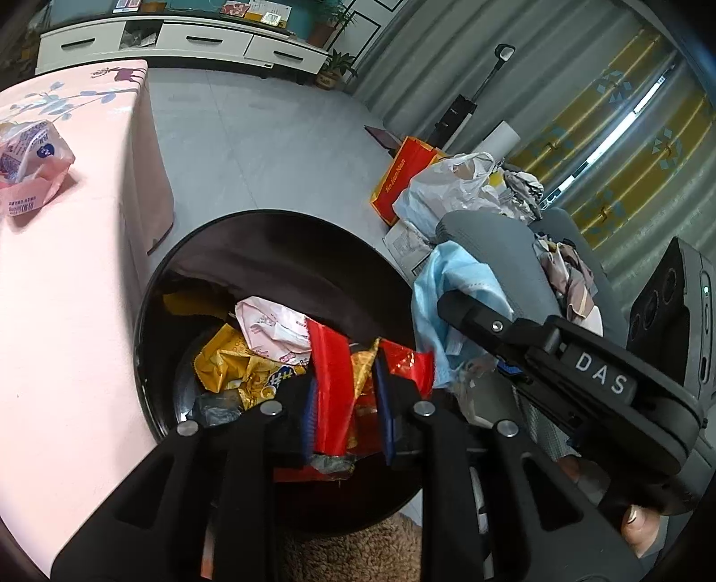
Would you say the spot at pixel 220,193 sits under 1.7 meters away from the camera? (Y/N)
Y

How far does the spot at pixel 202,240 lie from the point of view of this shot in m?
0.159 meters

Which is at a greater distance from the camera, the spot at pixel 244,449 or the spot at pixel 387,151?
the spot at pixel 387,151

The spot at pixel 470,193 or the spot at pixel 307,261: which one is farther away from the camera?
the spot at pixel 470,193

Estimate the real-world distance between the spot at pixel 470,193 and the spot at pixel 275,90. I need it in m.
1.434 meters

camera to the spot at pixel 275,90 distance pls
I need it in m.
1.364 meters

